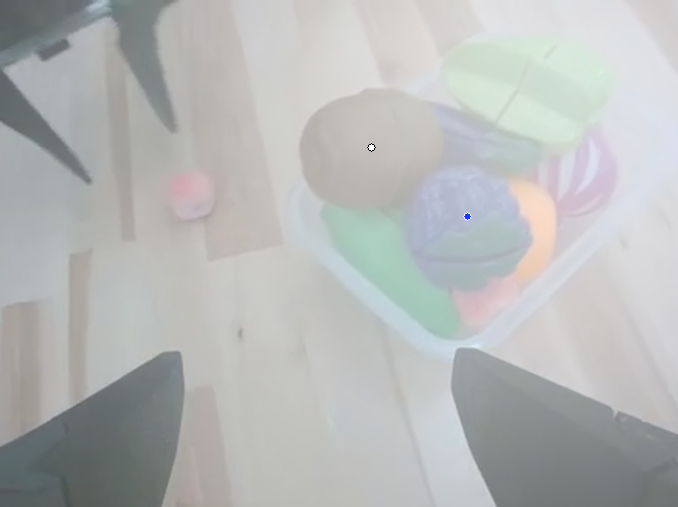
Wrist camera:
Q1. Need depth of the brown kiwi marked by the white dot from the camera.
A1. ~9 in

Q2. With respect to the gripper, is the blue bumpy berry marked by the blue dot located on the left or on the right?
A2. right

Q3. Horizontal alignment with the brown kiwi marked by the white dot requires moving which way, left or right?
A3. right

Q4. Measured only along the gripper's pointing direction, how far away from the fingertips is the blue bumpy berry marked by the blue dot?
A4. ~4 in

